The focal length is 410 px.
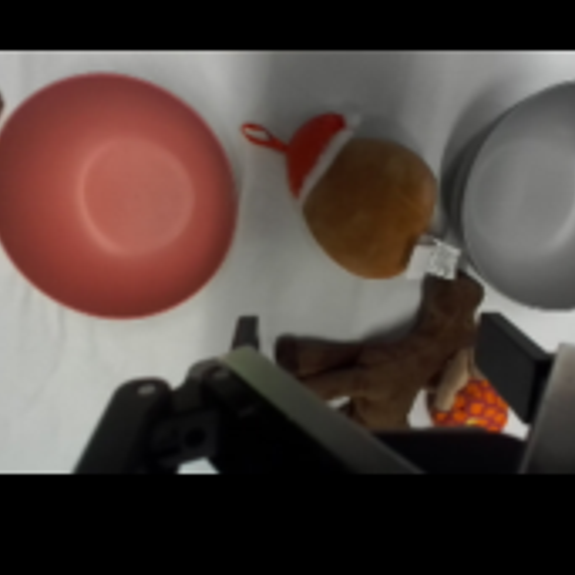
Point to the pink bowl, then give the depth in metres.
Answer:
(112, 193), 0.340 metres

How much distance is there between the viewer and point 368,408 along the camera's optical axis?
0.36 meters

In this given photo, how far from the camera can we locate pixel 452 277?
34.2 cm

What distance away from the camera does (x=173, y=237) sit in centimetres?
35.5

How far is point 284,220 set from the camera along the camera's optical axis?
360 mm

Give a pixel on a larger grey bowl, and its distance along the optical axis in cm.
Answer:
[573, 213], 37.1 cm

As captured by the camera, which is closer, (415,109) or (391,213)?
(391,213)

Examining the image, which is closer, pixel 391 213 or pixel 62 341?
pixel 391 213

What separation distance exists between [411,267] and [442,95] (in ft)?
0.54

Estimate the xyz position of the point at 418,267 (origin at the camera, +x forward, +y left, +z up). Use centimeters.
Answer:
(29.0, -9.4, 1.5)

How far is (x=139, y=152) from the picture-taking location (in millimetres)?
332

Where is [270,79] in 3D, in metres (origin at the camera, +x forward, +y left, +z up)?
(0.327, 0.014, 0.172)

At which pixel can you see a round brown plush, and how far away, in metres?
(371, 206), 0.287 metres

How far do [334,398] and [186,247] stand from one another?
0.19m

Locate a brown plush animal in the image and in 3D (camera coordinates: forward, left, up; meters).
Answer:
(398,358), at (0.358, -0.097, -0.061)

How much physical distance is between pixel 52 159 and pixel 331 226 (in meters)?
0.22

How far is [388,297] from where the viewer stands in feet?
1.27

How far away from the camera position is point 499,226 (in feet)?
1.22

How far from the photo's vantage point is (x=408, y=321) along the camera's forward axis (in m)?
0.40

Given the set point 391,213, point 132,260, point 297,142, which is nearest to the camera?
point 391,213

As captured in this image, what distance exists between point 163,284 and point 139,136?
12.3cm
